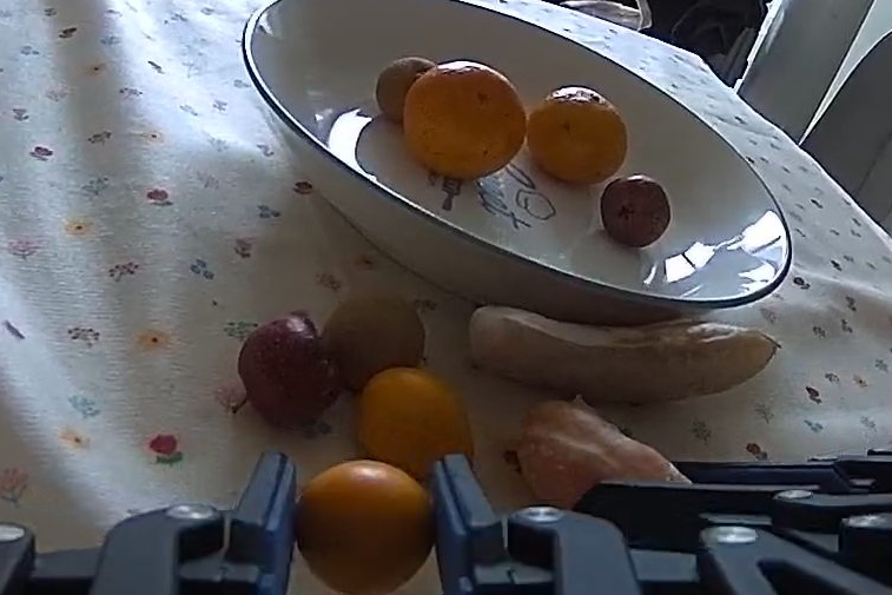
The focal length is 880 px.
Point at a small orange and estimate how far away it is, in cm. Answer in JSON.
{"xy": [467, 121], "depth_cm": 30.0}
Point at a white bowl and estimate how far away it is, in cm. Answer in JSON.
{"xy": [532, 265], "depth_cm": 22.1}
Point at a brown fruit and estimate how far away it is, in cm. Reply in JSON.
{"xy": [290, 377], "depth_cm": 19.6}
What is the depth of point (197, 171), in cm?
27.5
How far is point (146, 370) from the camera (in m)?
0.21
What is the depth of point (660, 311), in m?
0.23
